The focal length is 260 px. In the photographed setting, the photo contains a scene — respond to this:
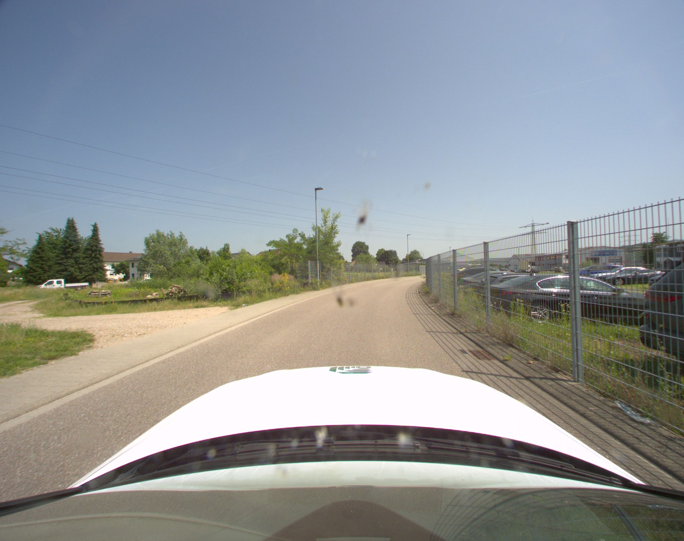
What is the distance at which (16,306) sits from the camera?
19.7 metres

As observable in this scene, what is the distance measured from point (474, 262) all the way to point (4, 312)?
25354 mm

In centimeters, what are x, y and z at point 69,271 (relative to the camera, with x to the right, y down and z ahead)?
(-5133, 51, 4733)

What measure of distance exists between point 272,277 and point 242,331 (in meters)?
12.4

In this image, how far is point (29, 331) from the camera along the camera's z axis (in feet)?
18.1

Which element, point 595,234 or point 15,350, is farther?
point 15,350

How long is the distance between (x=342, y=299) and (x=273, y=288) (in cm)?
403

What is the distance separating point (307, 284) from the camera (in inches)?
698

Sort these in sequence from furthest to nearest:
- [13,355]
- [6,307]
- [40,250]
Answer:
[40,250], [6,307], [13,355]

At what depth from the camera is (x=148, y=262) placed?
37292 mm

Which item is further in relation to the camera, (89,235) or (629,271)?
(89,235)

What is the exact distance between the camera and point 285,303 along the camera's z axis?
455 inches

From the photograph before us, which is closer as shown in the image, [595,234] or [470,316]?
[595,234]

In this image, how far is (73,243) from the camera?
48.2 meters

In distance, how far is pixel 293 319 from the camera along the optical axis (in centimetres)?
790

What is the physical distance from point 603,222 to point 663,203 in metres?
0.62

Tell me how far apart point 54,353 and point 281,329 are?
3997 mm

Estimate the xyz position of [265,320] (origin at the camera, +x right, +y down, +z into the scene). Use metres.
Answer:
(-2.47, 1.54, 7.75)

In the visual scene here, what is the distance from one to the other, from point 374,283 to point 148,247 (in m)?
34.5

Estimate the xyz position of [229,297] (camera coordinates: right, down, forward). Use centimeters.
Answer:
(-552, 131, 1201)

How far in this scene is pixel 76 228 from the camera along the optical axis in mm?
49259

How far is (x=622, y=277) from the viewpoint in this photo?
8.99 feet

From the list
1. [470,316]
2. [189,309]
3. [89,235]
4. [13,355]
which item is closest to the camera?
[13,355]
